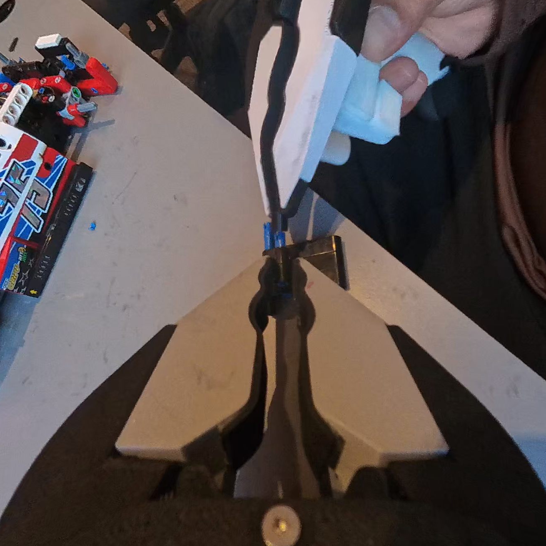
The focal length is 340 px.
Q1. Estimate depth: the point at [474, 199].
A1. ~221 millimeters

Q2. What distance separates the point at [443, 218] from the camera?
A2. ~229 millimeters

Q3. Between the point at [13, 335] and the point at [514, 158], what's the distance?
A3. ~334 millimeters

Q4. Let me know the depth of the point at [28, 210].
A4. ~225 millimeters

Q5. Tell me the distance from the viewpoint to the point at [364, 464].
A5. ~62 millimeters

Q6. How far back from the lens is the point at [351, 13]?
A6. ~126 millimeters

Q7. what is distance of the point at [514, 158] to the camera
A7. ~200 millimeters

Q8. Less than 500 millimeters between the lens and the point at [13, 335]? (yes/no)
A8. yes

